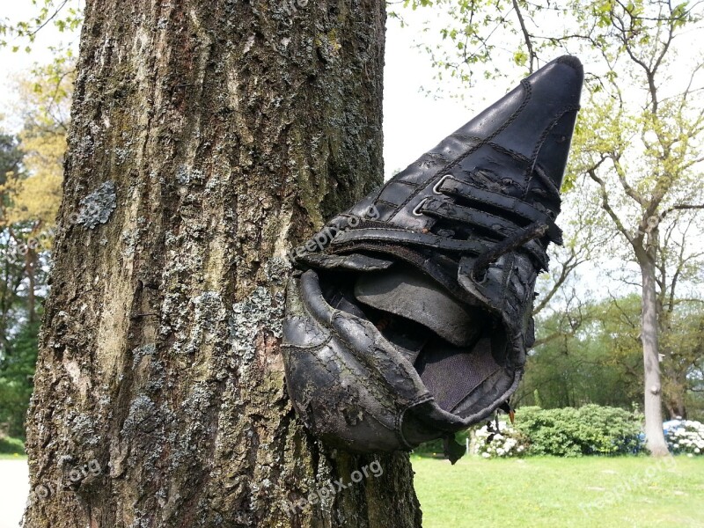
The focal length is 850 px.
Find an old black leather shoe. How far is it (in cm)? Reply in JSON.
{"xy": [435, 278], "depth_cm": 45.2}
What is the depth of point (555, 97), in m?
0.507
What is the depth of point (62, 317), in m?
0.512
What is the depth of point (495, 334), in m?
0.476
